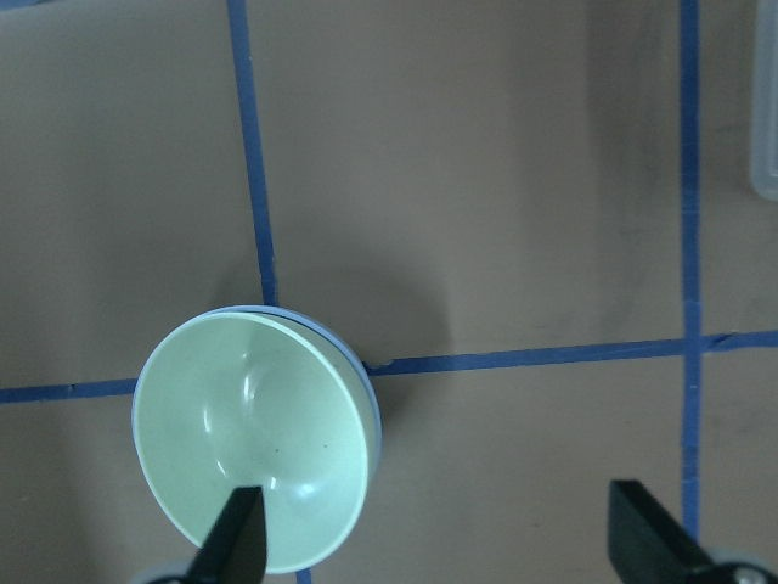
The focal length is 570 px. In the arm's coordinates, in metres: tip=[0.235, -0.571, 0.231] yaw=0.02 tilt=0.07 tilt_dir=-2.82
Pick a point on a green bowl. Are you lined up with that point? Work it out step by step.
Green bowl: at (249, 398)
Going straight down, the gripper lands at: (432, 333)
Gap right in the image ≈ -0.120 m
Gap up in the image ≈ -0.038 m
Image right, in the arm's axes = (cos(yaw), sin(yaw)) = (cos(0.02), sin(0.02)) = (1.000, 0.020)
Image up, in the arm's axes = (-sin(yaw), cos(yaw)) = (-0.020, 1.000)
Move = gap right × image right + gap up × image up = -0.120 × (1.000, 0.020) + (-0.038) × (-0.020, 1.000) = (-0.119, -0.040) m
Goal = tip + move = (0.235, -0.571) + (-0.119, -0.040) = (0.116, -0.611) m
Distance to move = √((-0.119)² + (-0.040)²) = 0.126 m
Lined up (within 0.02 m)? 0.126 ≥ 0.02, so no
